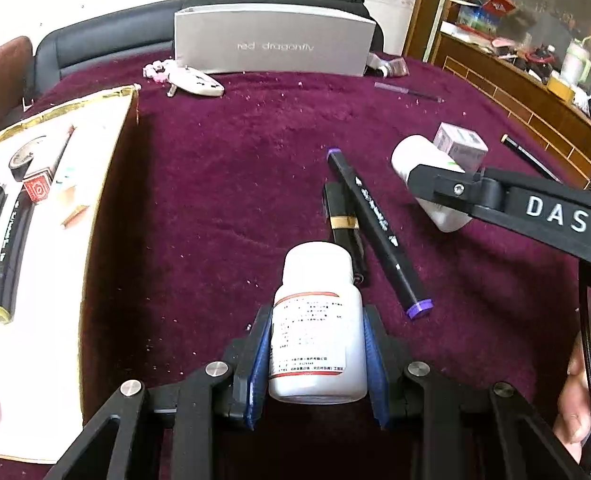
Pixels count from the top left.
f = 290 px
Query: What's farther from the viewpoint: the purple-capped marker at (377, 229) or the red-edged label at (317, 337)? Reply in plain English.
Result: The purple-capped marker is the more distant one.
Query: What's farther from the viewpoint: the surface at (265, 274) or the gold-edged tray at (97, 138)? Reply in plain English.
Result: The gold-edged tray at (97, 138) is the more distant one.
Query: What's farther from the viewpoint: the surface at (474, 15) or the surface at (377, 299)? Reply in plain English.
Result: The surface at (474, 15) is the more distant one.
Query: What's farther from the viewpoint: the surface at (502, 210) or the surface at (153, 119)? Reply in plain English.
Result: The surface at (153, 119) is the more distant one.
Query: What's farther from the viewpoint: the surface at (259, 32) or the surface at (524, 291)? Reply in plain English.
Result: The surface at (259, 32) is the more distant one.
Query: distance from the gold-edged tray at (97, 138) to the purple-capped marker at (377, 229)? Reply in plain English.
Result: My estimate is 25.5 centimeters.
